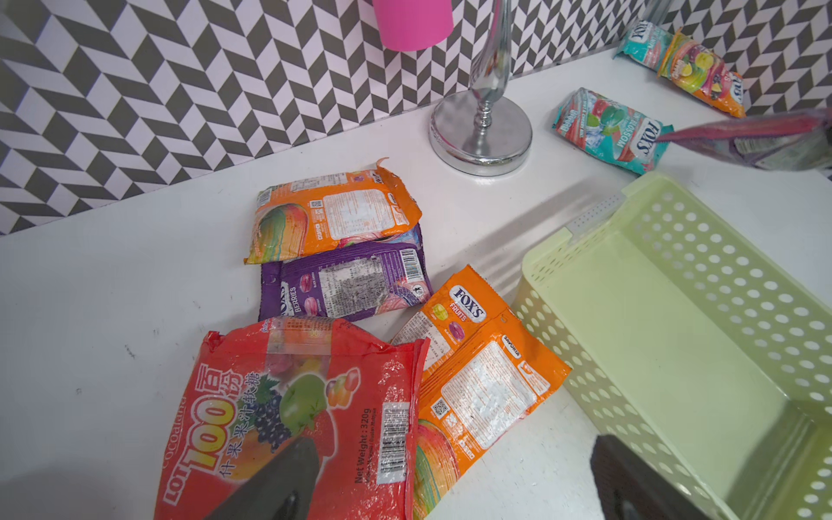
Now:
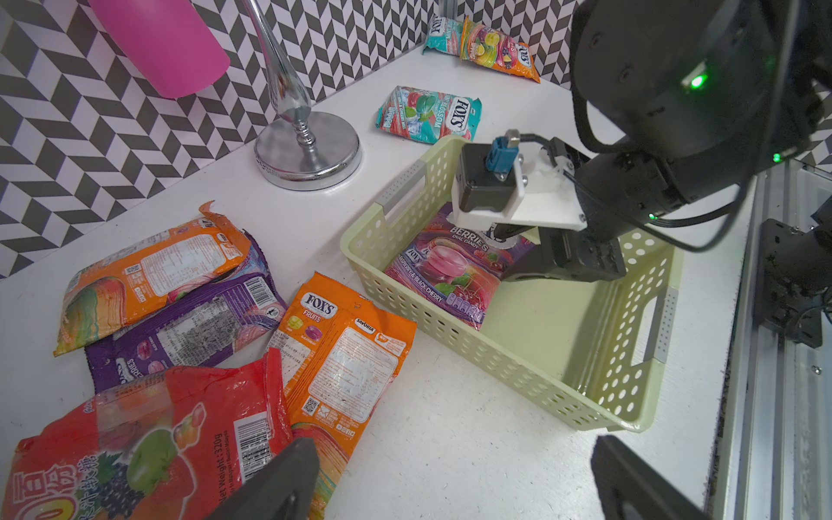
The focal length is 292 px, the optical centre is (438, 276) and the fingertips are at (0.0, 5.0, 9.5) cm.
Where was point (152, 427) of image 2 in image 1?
[308, 370]
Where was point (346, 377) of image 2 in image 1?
[480, 393]
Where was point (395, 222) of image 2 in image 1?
[568, 248]
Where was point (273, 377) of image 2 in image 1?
[420, 368]
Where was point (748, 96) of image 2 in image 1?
out of view
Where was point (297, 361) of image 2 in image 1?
[435, 353]
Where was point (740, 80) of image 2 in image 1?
out of view
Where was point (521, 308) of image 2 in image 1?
[680, 398]
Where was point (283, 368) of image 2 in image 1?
[425, 358]
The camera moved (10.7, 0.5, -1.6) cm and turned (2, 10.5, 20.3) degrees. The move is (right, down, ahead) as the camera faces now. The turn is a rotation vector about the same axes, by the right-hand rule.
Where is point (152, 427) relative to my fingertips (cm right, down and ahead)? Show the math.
Match in image 1: (308, 370)
Lens distortion: small
Corrected for the turn = (308, 370) rotated by (-2, -10.5, -20.3) degrees = (285, 445)
Shift in x = 285 - 152 = 133 px
Pixels from centre = 285 - 438 = -153 px
Depth = (focal length * move right - pixels from centre * move ahead) / shift = (292 * 10.7 - (-153) * (-1.6)) / 133 = (3124.4 - 244.8) / 133 = 2879.6 / 133 = 21.7 cm
Right of the camera: about -21.5 cm
Down from the camera: about 10.5 cm
Offset = (right, down, depth) - fingertips = (-21.5, 10.5, 21.7) - (0.0, 5.0, 9.5) = (-21.5, 5.5, 12.2) cm
Between the fingers? no
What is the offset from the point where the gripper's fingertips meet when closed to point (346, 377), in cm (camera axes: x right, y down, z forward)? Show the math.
Match in image 1: (480, 393)
Lens distortion: small
Corrected for the turn = (480, 393) rotated by (-2, -10.5, -20.3) degrees = (467, 390)
Shift in x = 467 - 346 = 121 px
Pixels from centre = 467 - 438 = 29 px
Depth = (focal length * move right - pixels from centre * move ahead) / shift = (292 * 10.7 - 29 * (-1.6)) / 121 = (3124.4 - (-46.4)) / 121 = 3170.8 / 121 = 26.2 cm
Right of the camera: about -8.3 cm
Down from the camera: about 8.5 cm
Offset = (right, down, depth) - fingertips = (-8.3, 8.5, 26.2) - (0.0, 5.0, 9.5) = (-8.3, 3.5, 16.7) cm
Between the fingers? no
